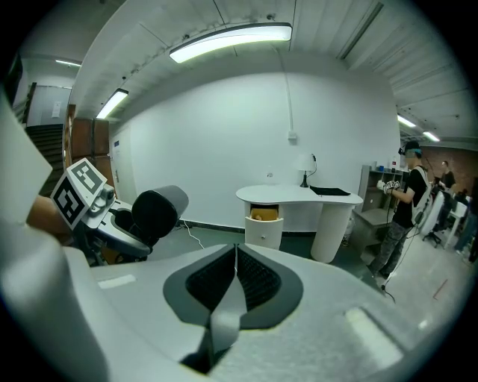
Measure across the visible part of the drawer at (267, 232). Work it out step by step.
True size ≈ 24.7 cm
Endpoints: (245, 231), (281, 234)
Size in the image = √((281 − 245)² + (234 − 231)²) = 36 px
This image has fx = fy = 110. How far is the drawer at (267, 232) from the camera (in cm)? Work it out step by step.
Depth = focal length × true size / size in the image = 110 × 24.7 / 36 = 75.5 cm
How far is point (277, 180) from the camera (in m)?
1.328
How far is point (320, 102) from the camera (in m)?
0.959
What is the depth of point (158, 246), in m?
1.319
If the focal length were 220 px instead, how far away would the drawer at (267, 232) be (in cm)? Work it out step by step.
Depth = focal length × true size / size in the image = 220 × 24.7 / 36 = 150.9 cm
